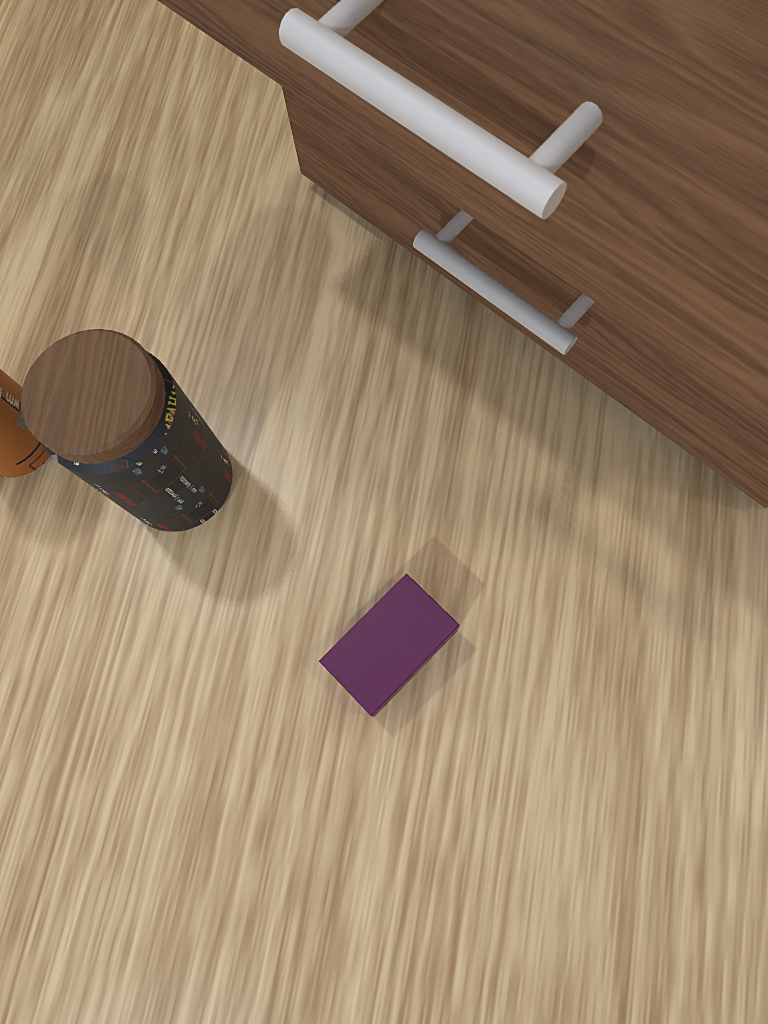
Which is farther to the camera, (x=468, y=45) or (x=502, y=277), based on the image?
(x=502, y=277)

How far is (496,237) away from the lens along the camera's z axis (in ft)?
1.275

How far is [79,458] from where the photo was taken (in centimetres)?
31.7

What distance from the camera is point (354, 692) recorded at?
37.5 cm

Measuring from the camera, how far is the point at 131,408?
1.034 feet

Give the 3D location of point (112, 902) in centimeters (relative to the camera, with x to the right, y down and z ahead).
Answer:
(-14.4, 20.8, 37.9)

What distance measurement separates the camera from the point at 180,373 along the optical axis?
46.5 cm

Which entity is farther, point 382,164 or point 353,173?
point 353,173

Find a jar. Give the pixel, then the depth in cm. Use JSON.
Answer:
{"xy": [126, 429], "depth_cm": 31.2}

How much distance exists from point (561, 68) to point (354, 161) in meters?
0.256

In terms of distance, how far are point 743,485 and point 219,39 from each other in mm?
350

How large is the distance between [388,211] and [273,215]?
0.095m

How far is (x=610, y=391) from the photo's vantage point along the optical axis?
428mm

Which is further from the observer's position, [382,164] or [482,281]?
[382,164]

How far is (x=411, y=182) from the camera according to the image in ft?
1.329

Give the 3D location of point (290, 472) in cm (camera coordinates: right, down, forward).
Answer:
(-5.8, -2.5, 44.2)

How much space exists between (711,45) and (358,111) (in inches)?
6.04

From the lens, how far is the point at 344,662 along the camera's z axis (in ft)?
1.247
